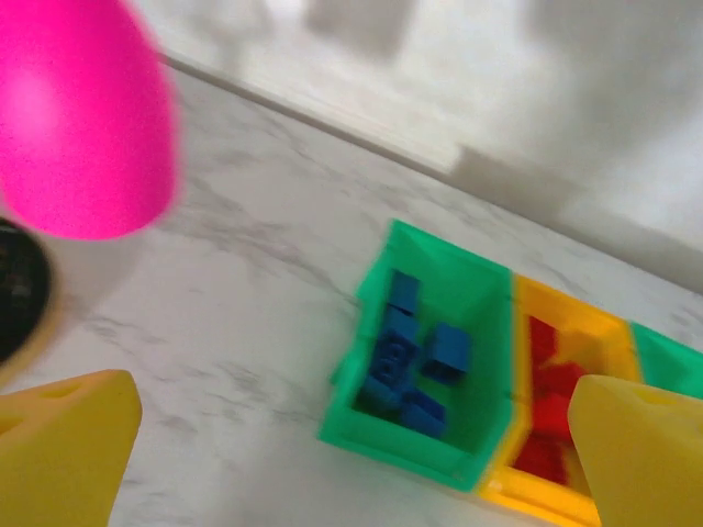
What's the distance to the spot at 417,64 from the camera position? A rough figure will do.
48 cm
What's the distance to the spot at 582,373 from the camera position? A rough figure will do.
36 cm
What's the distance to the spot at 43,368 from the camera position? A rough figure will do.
29 cm
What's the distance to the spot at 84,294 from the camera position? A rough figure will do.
33 cm
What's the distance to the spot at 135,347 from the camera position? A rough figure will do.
32 cm
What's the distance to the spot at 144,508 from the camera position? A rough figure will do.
26 cm
